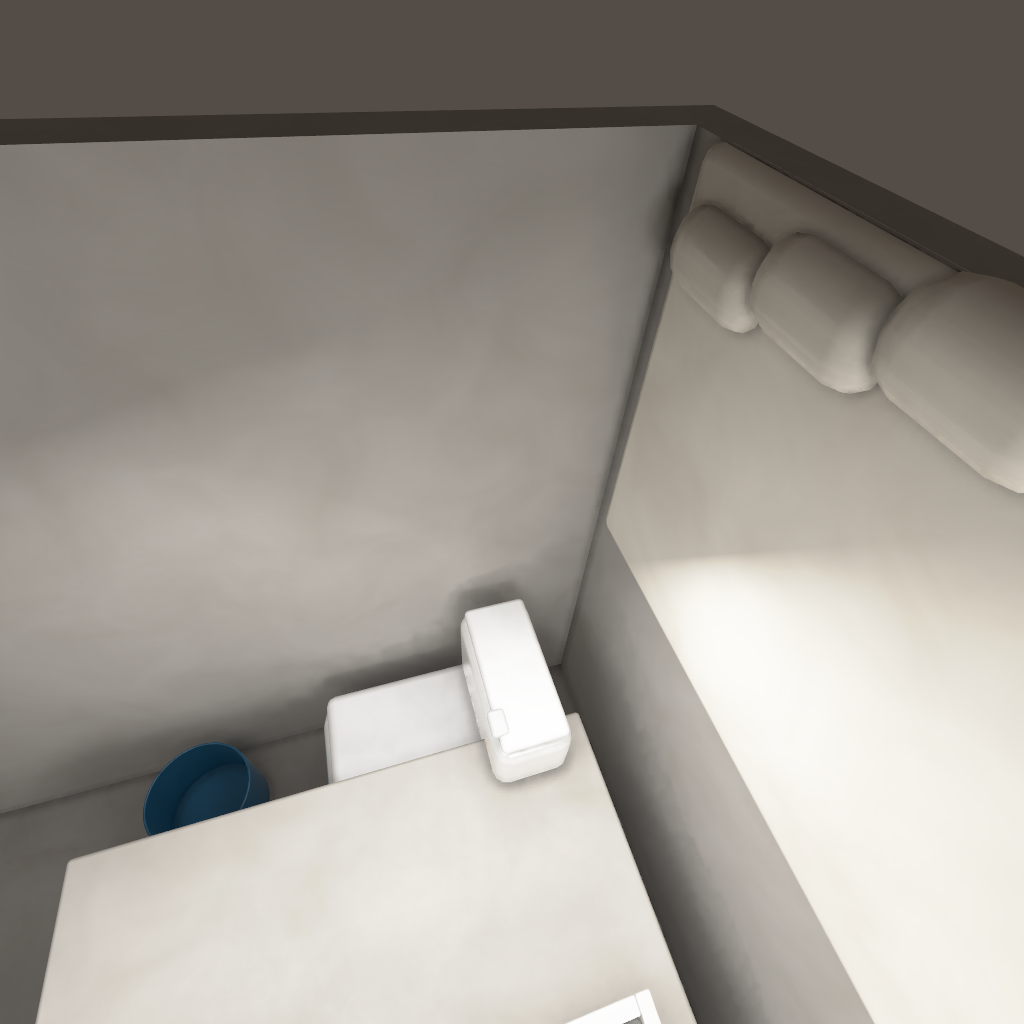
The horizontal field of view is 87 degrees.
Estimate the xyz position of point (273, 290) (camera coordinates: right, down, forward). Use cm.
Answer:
(-48.7, -45.3, 110.4)

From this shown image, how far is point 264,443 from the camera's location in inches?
53.76

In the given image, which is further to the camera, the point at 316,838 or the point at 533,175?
the point at 316,838

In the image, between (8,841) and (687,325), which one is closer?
(687,325)

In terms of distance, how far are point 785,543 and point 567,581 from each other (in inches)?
52.01

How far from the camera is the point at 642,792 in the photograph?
83.46 inches

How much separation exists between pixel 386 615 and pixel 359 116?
1587 mm

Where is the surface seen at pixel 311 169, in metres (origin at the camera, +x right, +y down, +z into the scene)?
(-0.361, -0.616, 0.972)

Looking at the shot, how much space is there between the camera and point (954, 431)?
2.148ft

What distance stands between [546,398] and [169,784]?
7.514ft

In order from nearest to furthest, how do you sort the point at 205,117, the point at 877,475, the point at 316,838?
the point at 877,475, the point at 205,117, the point at 316,838

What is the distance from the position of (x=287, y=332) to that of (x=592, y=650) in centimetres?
177.9

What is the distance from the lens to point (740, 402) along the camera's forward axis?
43.12 inches

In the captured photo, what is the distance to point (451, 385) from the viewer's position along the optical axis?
4.600 ft

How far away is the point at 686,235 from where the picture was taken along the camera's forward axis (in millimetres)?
1076

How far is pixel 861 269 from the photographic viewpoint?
77.9 centimetres

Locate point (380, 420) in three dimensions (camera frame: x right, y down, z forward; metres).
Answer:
(-0.345, -0.240, 1.418)

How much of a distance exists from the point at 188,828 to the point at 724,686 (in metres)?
1.72

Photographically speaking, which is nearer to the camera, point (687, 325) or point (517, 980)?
point (687, 325)

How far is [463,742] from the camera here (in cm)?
206.4

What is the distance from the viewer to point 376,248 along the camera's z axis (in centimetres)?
110.3

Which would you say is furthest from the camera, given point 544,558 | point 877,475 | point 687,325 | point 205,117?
point 544,558

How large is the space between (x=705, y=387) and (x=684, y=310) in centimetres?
18.4
